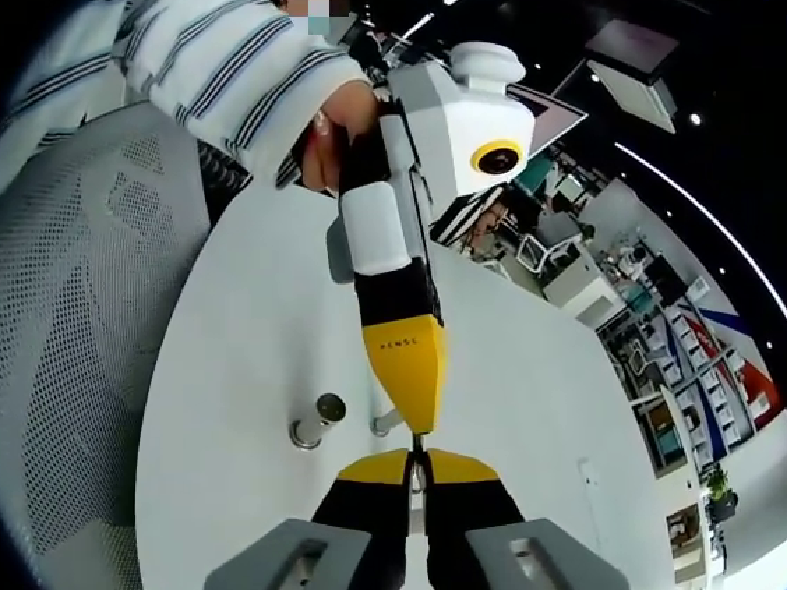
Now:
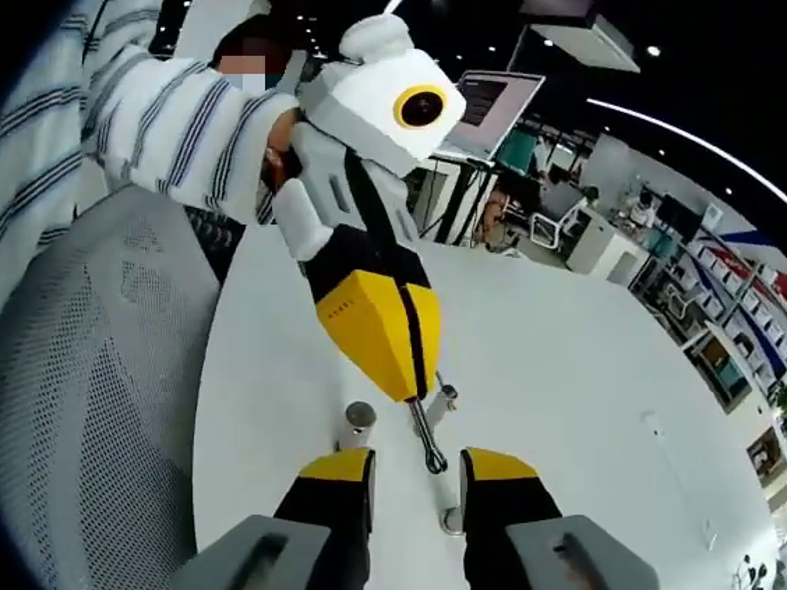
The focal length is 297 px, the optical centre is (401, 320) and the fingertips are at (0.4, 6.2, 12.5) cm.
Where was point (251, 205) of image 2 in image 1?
[276, 165]
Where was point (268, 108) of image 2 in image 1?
[333, 68]
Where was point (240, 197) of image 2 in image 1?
[267, 153]
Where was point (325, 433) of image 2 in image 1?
[283, 413]
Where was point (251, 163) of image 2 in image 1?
[293, 122]
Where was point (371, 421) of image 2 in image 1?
[340, 417]
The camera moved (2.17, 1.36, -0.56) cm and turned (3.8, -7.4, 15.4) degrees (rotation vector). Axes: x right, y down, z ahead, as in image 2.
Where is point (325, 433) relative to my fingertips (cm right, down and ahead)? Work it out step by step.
Same point in image 1: (283, 413)
Lens distortion: too large to triangulate
Depth: about 22.4 cm
Right of the camera: about -6.2 cm
Down from the camera: about 9.2 cm
Offset = (right, down, depth) - fingertips = (-6.2, 9.2, 22.4) - (0.4, 6.2, 12.5) = (-6.6, 3.0, 9.9) cm
Is that point where the fingertips would close? no
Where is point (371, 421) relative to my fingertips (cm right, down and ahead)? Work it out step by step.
Same point in image 1: (340, 417)
Lens distortion: small
Without the rotation = (340, 417) rotated by (-3.8, 7.4, -15.4) degrees = (408, 446)
Shift in x = 408 - 371 = 37 px
Pixels from centre = 408 - 401 = 7 px
Depth = (focal length * move right - pixels from centre * move ahead) / shift = (297 * 2.17 - 7 * (-0.56)) / 37 = (644.49 - (-3.92)) / 37 = 648.41 / 37 = 17.5 cm
Right of the camera: about -1.8 cm
Down from the camera: about 6.3 cm
Offset = (right, down, depth) - fingertips = (-1.8, 6.3, 17.5) - (0.4, 6.2, 12.5) = (-2.2, 0.1, 5.0) cm
Is that point where the fingertips would close? no
